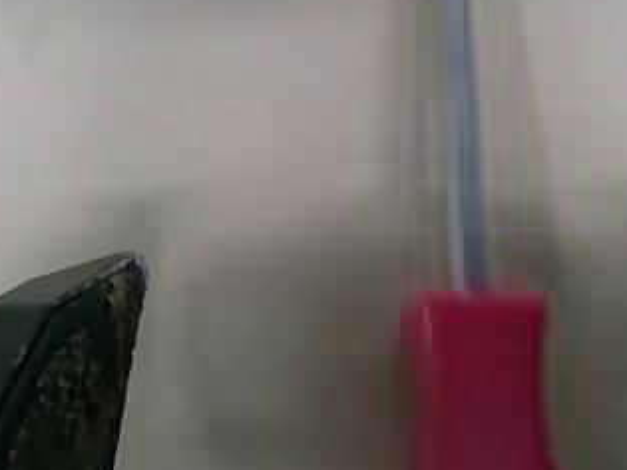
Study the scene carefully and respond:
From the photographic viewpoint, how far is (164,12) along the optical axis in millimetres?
117

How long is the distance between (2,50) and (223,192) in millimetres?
41

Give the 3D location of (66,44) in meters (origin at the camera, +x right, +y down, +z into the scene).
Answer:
(-0.037, -0.029, 0.117)

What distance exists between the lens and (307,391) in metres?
0.102

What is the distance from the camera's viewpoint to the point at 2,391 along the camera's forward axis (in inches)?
2.56

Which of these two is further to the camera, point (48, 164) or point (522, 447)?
point (48, 164)

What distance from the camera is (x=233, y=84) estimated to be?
115 millimetres

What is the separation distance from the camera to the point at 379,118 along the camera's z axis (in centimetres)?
11.4

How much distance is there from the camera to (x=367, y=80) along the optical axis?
115 millimetres

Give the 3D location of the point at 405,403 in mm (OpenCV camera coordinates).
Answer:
(12, 22, 102)

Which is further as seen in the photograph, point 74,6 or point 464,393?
point 74,6

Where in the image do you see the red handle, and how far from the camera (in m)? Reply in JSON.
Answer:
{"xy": [484, 457], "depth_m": 0.083}

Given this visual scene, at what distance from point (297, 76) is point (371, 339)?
4.0cm

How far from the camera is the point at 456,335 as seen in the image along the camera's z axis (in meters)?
0.089

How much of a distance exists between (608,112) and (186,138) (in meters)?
0.062

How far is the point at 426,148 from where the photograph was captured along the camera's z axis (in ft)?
0.368

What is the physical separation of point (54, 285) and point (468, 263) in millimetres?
54
